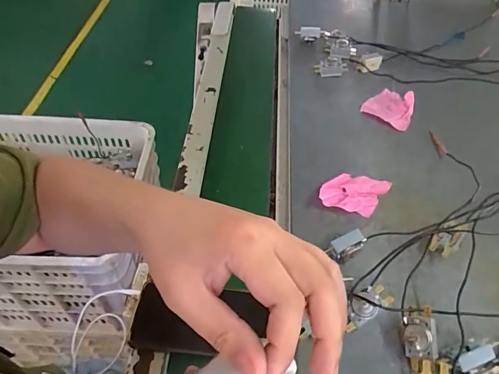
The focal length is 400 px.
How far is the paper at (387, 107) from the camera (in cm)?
65.1
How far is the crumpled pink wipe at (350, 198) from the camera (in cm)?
52.4
